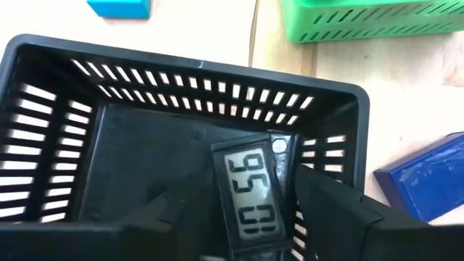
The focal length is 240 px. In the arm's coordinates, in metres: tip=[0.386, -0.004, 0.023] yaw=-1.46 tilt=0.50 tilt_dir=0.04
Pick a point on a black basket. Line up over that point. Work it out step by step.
Black basket: at (65, 145)
Spot straight below the gripper: (250, 172)
Gap right in the image ≈ -0.100 m
Gap up in the image ≈ 0.015 m
Image right, in the arm's axes = (cos(yaw), sin(yaw)) = (cos(-1.46), sin(-1.46)) = (0.111, -0.994)
Image up, in the arm's axes = (-sin(yaw), cos(yaw)) = (0.994, 0.111)
Move = gap right · image right + gap up · image up = -0.100 · (0.111, -0.994) + 0.015 · (0.994, 0.111) = (0.004, 0.101) m
Target = tip + move = (0.386, -0.004) + (0.004, 0.101) = (0.390, 0.097) m
Length of the move = √(0.004² + 0.101²) = 0.101 m
Already lined up (within 0.02 m)? 0.101 ≥ 0.02, so no
